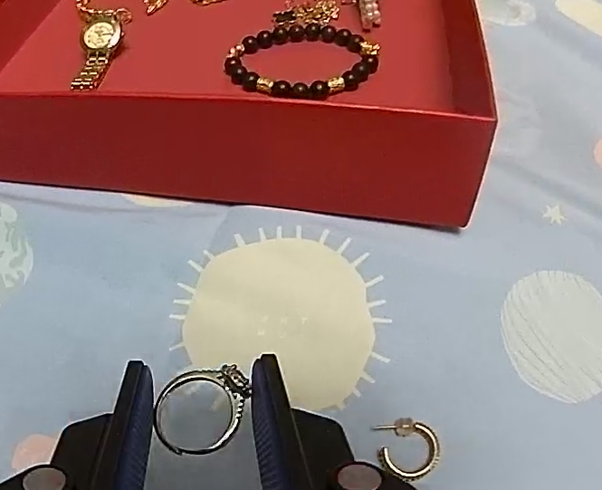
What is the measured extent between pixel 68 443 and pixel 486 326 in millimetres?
133

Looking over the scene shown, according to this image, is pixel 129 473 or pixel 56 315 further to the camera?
pixel 56 315

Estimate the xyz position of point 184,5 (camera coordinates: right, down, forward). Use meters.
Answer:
(-0.062, -0.135, 0.289)

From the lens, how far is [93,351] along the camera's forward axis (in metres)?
0.168

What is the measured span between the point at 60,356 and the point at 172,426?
0.046 metres

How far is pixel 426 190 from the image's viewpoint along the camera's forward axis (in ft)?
0.586

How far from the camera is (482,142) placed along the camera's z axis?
0.518ft

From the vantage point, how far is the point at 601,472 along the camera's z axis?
0.470 feet

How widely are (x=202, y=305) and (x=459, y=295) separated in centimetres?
8.5

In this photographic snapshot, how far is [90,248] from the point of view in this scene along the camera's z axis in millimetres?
189

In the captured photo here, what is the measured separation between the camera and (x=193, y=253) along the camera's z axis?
0.618ft

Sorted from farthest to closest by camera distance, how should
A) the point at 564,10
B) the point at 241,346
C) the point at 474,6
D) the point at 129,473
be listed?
the point at 564,10
the point at 474,6
the point at 241,346
the point at 129,473

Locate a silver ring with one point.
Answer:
(201, 413)

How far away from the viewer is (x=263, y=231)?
192mm

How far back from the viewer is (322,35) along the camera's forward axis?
10.23 inches

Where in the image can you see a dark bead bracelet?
(303, 60)

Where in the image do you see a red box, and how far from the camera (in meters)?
(199,148), 0.178 meters

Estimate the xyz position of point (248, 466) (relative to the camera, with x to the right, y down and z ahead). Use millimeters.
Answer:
(-13, 62, 148)

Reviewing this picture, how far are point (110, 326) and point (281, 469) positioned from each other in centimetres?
10.5

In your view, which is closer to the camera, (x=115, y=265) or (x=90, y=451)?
(x=90, y=451)
